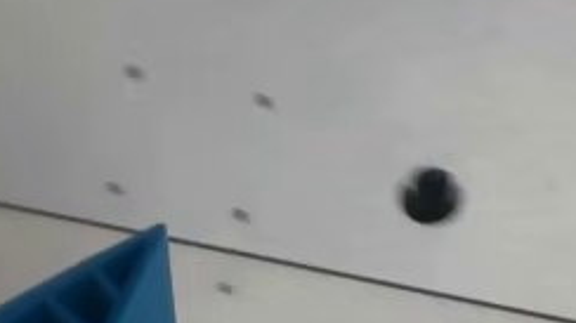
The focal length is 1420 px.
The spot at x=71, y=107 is 0 millimeters above the table.
